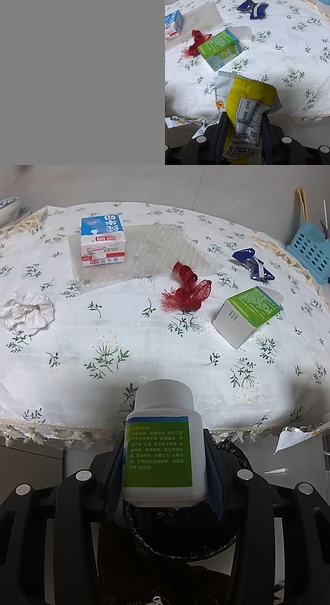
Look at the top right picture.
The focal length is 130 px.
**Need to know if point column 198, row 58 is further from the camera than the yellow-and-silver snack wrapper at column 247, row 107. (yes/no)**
Yes

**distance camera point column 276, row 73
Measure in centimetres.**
24.6 cm

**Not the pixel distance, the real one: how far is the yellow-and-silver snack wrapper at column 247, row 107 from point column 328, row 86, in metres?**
0.193 m

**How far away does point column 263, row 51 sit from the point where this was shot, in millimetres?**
274 mm

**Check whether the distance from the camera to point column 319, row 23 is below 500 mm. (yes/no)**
Yes

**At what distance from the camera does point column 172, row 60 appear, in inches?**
12.1 in

